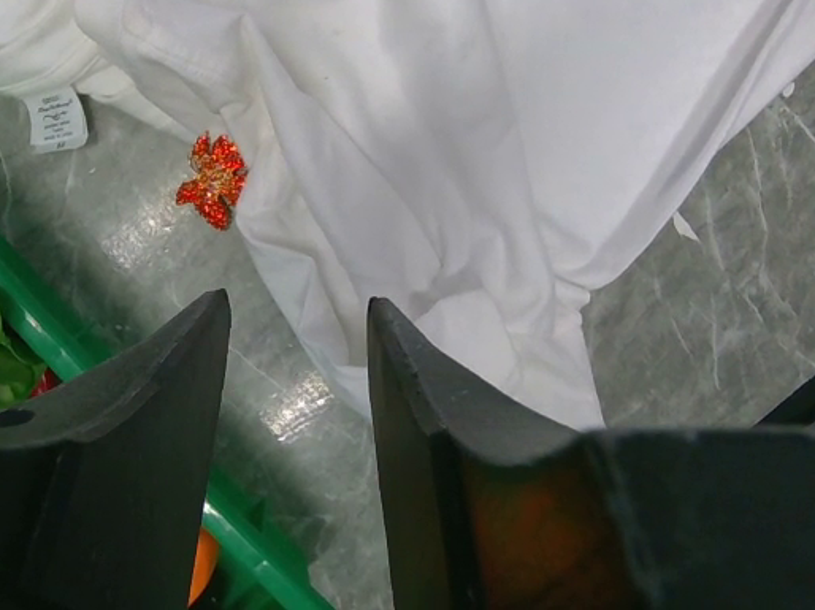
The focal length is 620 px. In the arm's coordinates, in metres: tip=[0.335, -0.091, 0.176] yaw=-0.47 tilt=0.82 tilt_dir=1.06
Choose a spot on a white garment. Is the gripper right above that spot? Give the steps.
White garment: pixel (476, 64)
Going straight down, the gripper lands at: (297, 251)
Gap right in the image ~ 0.077 m
Gap up in the image ~ 0.086 m
Image right, in the arm's axes = (cos(yaw), sin(yaw)) = (cos(-0.47), sin(-0.47)) = (0.892, -0.453)
Image up, in the arm's axes = (-sin(yaw), cos(yaw)) = (0.453, 0.892)
Move = gap right * image right + gap up * image up = 0.077 * (0.892, -0.453) + 0.086 * (0.453, 0.892) = (0.108, 0.042) m
Goal = tip + move = (0.335, -0.091) + (0.108, 0.042) = (0.443, -0.049) m
Length of the move = sqrt(0.108**2 + 0.042**2) = 0.116 m
Lined up (within 0.02 m)? 0.116 >= 0.02, so no
